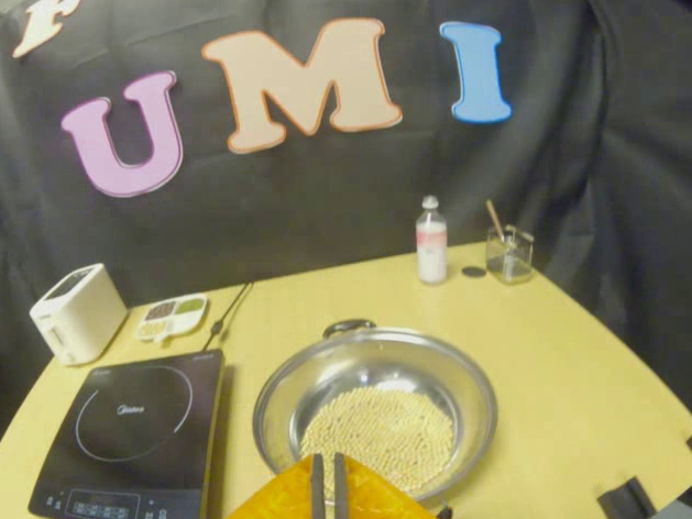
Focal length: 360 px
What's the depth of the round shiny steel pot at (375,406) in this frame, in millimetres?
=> about 414 mm
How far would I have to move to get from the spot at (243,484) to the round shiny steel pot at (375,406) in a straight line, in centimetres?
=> about 20.1 cm
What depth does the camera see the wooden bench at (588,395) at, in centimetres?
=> about 37.6 cm
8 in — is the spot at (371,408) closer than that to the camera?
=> no
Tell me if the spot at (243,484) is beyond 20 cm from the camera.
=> yes
